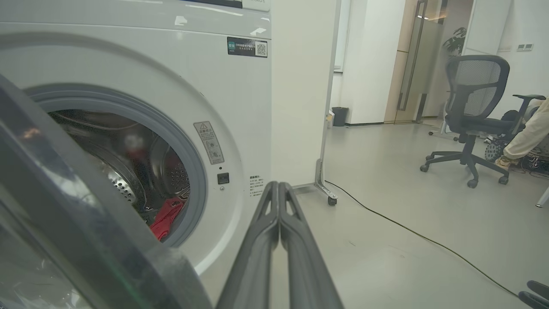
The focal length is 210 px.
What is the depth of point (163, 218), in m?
0.415
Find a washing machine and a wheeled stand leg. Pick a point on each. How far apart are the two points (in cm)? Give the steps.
Washing machine: at (143, 71), depth ≈ 26.5 cm
Wheeled stand leg: at (319, 177), depth ≈ 119.3 cm
Offset across the image ≈ 46.2 cm
Depth offset = 119.3 − 26.5 = 92.8 cm
Total distance = √(offset across the image² + depth offset²) = √(46.2² + 92.8²) = 103.7 cm
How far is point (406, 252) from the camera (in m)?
0.790
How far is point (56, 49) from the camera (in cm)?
22.0
